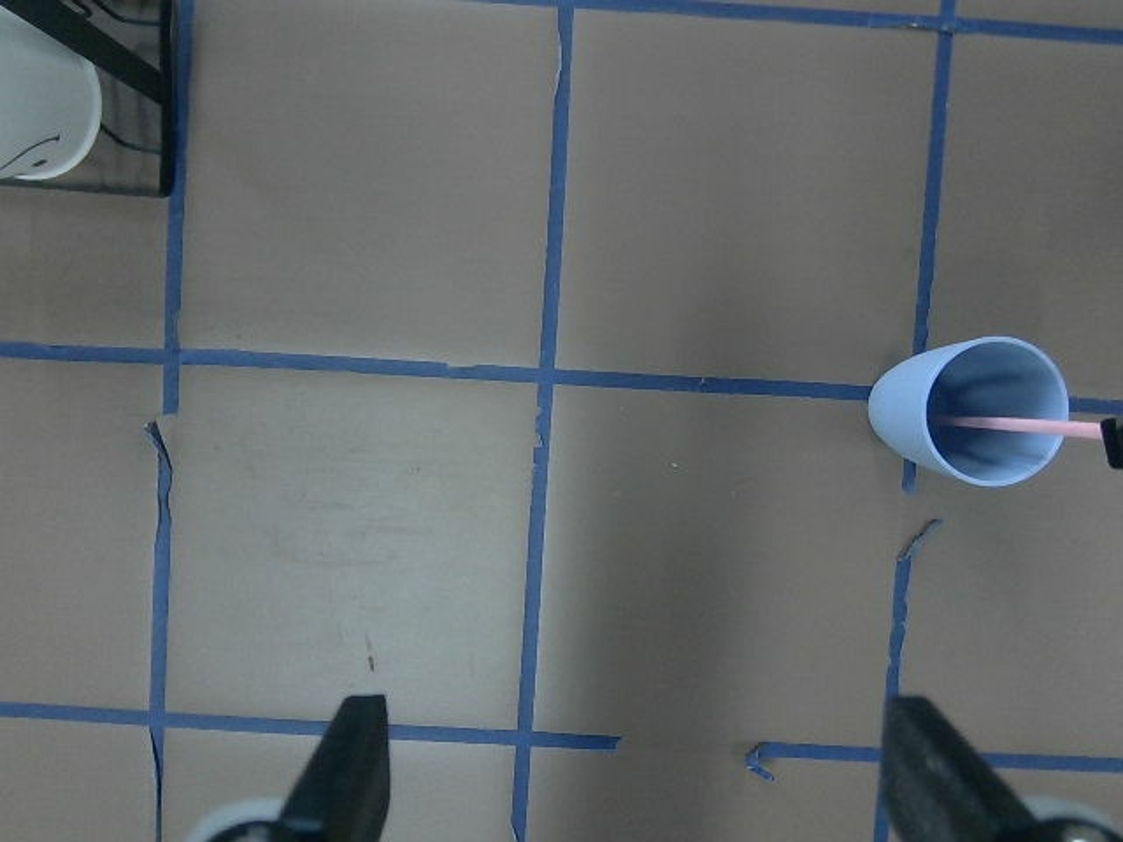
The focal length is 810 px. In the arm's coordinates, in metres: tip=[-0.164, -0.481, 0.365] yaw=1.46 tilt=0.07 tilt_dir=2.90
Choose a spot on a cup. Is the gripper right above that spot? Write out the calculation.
Cup: pixel (992, 376)
Where the gripper would land: (580, 491)
Offset right in the picture ≈ 0.238 m
Offset up in the picture ≈ 0.073 m
Picture right, in the arm's axes = (cos(yaw), sin(yaw)) = (cos(1.46), sin(1.46)) = (0.111, 0.994)
Picture up, in the arm's axes = (-sin(yaw), cos(yaw)) = (-0.994, 0.111)
Move = offset right · picture right + offset up · picture up = 0.238 · (0.111, 0.994) + 0.073 · (-0.994, 0.111) = (-0.046, 0.245) m
New position = tip + move = (-0.164, -0.481) + (-0.046, 0.245) = (-0.210, -0.236) m
Length of the move = √((-0.046)² + 0.245²) = 0.249 m
Lined up (within 0.02 m)? 0.249 ≥ 0.02, so no
